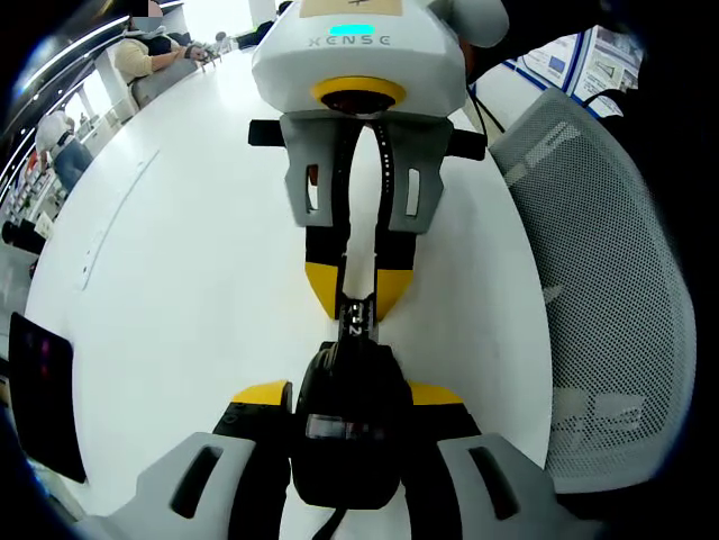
Could you estimate how much farther point column 187, row 104 is from the camera than point column 283, row 307? Reply in plain English. Answer: Point column 187, row 104 is 0.244 meters farther back.
From the camera's point of view, is point column 424, row 142 or the black tape measure @ column 348, row 444 farther away? Reply in plain English. Answer: It would be point column 424, row 142.
Say the depth of point column 246, row 145. Reply in plain English. Answer: Somewhere near 0.276 meters.
Report the depth value at point column 508, row 122. Reply in plain English. Answer: 1.574 meters or so.
Would point column 345, row 308 be more than 0.07 meters from the camera in this shot? Answer: Yes.
From the camera, how far is point column 393, row 143? Reply in plain English. Answer: Around 0.104 meters.
